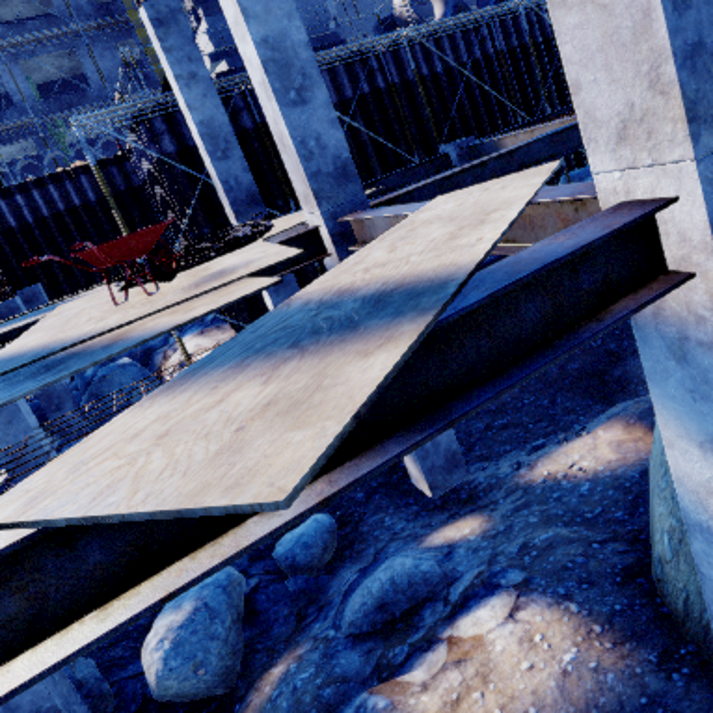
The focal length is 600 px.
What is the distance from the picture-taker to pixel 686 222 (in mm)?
2394

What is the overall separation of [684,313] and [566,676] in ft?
12.0

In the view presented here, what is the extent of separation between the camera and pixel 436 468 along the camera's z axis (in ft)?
26.1

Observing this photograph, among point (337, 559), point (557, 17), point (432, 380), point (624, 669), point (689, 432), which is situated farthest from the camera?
point (337, 559)

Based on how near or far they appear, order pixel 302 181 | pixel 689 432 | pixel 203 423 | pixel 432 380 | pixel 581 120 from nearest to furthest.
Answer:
pixel 203 423 → pixel 432 380 → pixel 581 120 → pixel 689 432 → pixel 302 181

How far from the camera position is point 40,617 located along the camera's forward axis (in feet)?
6.29

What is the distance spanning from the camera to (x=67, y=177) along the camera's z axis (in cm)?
2135

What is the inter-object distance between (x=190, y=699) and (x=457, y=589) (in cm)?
347

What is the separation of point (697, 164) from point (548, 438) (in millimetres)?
8289

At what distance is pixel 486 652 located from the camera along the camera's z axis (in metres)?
5.49

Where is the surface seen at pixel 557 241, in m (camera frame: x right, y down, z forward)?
(0.87, -0.50, 2.43)

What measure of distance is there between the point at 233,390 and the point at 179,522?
17.1 inches

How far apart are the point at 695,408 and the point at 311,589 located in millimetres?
6622

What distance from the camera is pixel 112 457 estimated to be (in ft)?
6.43

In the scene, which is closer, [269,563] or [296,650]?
[296,650]

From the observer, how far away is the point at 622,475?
7.39 m

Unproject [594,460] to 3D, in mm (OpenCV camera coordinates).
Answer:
(3278, 1407, 7952)

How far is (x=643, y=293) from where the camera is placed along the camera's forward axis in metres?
2.48

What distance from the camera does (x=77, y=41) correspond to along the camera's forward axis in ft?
112

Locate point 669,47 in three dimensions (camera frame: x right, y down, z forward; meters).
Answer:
(1.22, -1.21, 2.07)

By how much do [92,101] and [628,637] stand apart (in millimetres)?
38394

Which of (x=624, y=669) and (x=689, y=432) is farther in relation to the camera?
(x=624, y=669)
